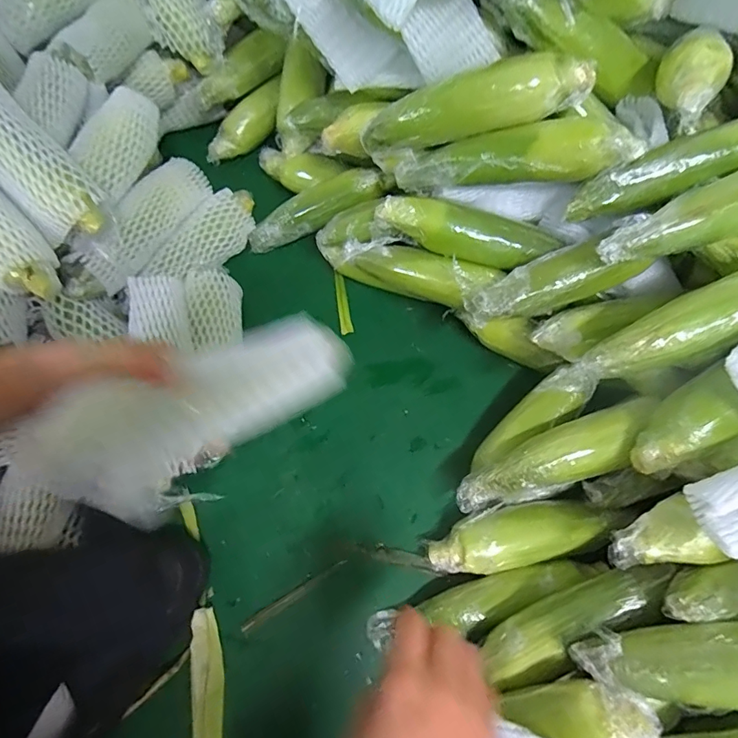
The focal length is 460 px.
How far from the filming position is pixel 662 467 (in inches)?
16.38

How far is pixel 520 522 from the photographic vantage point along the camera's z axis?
47.8 centimetres

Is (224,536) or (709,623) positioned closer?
(709,623)

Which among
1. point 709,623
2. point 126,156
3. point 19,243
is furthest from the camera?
point 126,156

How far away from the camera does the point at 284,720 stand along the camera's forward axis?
0.454m

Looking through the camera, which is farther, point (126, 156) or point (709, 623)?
point (126, 156)

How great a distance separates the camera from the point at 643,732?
0.329 metres

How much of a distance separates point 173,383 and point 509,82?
1.380 feet

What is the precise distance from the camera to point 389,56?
0.499m

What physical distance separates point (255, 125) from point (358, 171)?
223 millimetres

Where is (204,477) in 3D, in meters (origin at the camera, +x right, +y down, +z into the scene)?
(-0.192, 0.126, 0.536)

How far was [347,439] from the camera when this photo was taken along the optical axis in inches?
22.39

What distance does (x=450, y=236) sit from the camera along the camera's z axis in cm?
52.0

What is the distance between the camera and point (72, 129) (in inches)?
21.42

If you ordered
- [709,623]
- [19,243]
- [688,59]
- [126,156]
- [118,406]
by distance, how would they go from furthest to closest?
[126,156], [19,243], [688,59], [709,623], [118,406]

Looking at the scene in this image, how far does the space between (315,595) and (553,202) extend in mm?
516

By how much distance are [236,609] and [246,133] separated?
64.8cm

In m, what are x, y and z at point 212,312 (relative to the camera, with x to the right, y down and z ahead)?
(-0.188, -0.068, 0.552)

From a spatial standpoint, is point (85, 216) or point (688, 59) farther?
point (85, 216)

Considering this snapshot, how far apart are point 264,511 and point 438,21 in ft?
1.762

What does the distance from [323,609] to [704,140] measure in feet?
1.999

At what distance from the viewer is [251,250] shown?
2.158 feet

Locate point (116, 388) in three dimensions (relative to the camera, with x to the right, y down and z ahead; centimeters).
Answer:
(-17.5, 1.4, 31.8)
